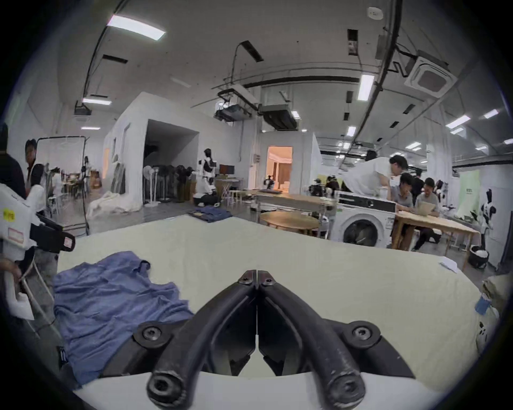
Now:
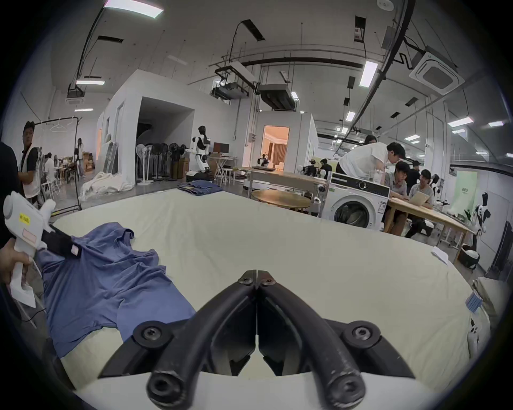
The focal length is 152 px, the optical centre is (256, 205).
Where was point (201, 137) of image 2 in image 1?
[207, 159]
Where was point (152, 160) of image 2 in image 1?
[159, 182]
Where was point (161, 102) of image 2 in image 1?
[166, 124]
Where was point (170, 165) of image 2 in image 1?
[177, 187]
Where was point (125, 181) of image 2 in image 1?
[133, 201]
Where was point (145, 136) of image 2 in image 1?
[152, 158]
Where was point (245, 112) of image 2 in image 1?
[249, 133]
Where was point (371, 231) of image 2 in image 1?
[377, 248]
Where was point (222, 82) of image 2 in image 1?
[225, 105]
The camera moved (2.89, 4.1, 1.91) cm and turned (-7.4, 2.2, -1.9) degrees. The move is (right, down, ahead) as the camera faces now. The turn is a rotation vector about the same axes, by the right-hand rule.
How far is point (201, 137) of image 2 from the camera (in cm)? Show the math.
Same point in image 1: (207, 159)
Lens distortion: too large to triangulate
Depth by eye ≈ 333.5 cm
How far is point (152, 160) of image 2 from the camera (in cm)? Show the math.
Same point in image 1: (159, 182)
Lens distortion: too large to triangulate
Depth by eye ≈ 383.2 cm
